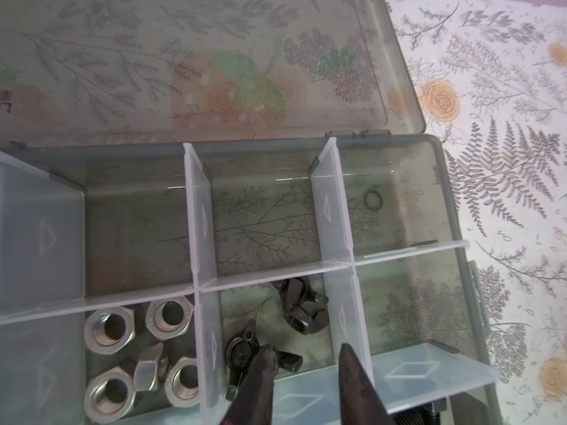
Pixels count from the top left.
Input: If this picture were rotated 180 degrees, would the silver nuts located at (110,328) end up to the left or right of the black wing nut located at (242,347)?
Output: right
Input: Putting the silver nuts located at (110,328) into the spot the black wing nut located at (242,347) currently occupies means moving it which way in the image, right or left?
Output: right
